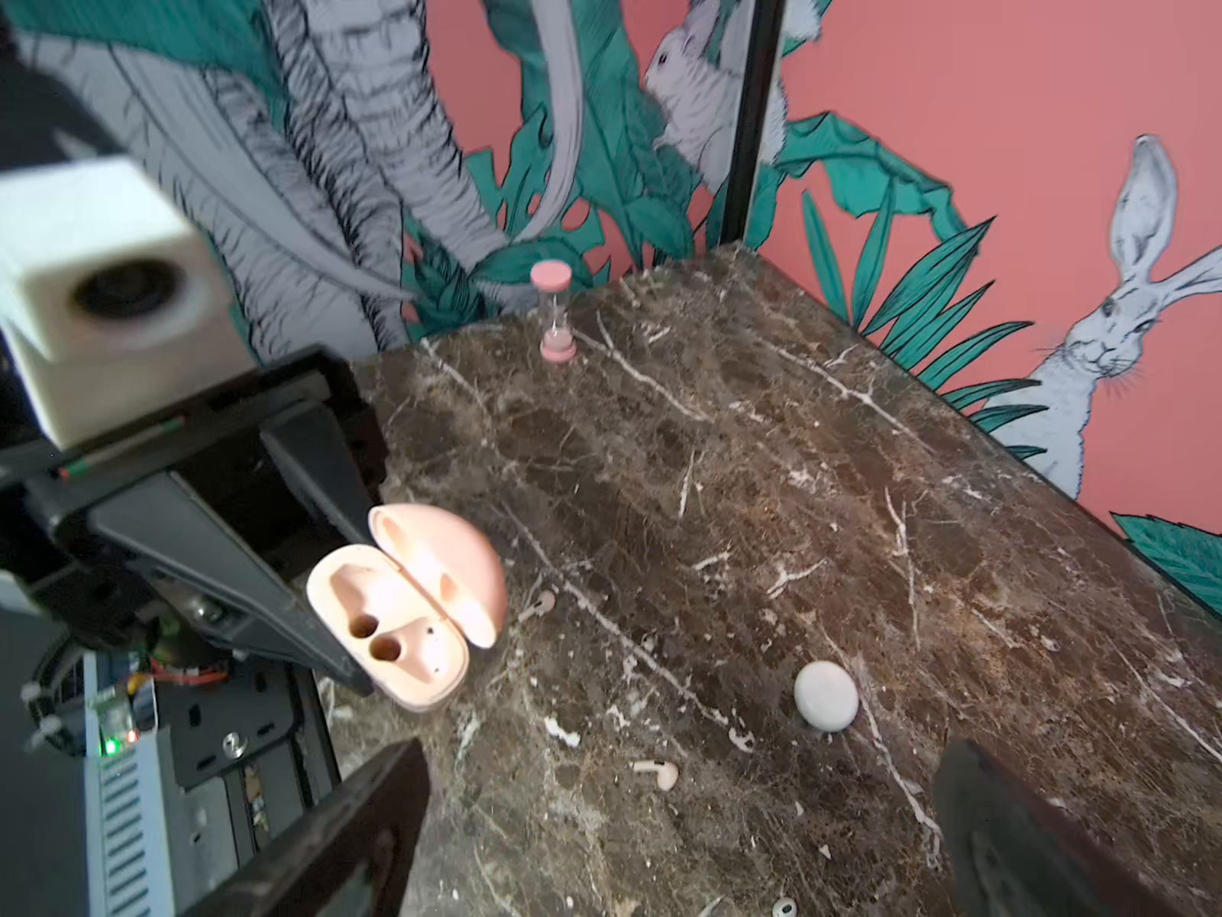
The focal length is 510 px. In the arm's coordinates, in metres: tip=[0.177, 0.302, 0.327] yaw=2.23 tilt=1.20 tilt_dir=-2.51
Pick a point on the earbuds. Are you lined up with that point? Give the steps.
Earbuds: at (663, 770)
Where the gripper would land if it went straight down: (640, 910)
Offset right in the image ≈ 0.013 m
Offset up in the image ≈ 0.072 m
Image right, in the arm's axes = (cos(yaw), sin(yaw)) = (cos(2.23), sin(2.23)) = (-0.612, 0.790)
Image up, in the arm's axes = (-sin(yaw), cos(yaw)) = (-0.790, -0.612)
Move = offset right × image right + offset up × image up = 0.013 × (-0.612, 0.790) + 0.072 × (-0.790, -0.612) = (-0.065, -0.034) m
New position = tip + move = (0.177, 0.302) + (-0.065, -0.034) = (0.112, 0.268) m
Distance to move = √((-0.065)² + (-0.034)²) = 0.073 m
Lined up (within 0.02 m)? 0.073 ≥ 0.02, so no
